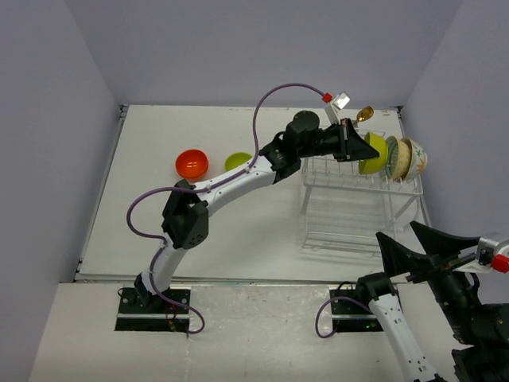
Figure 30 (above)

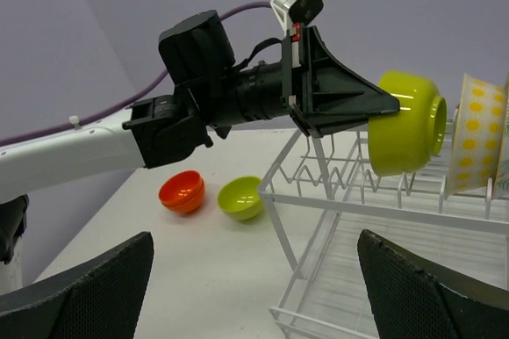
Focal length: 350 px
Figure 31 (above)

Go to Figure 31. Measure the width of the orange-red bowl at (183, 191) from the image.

104 millimetres

